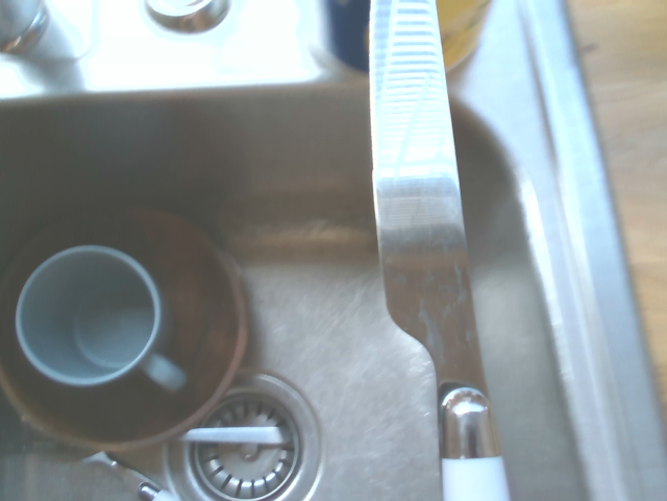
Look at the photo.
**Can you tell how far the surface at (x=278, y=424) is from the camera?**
The camera is 49.1cm from the surface at (x=278, y=424).

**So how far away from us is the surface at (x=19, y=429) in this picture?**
Roughly 49.0cm from the viewpoint.

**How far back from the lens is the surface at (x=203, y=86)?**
34.9cm, roughly.

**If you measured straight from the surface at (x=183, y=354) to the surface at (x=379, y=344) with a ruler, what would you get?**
roughly 15.3cm

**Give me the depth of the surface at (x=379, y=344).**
About 50.5cm from the camera.

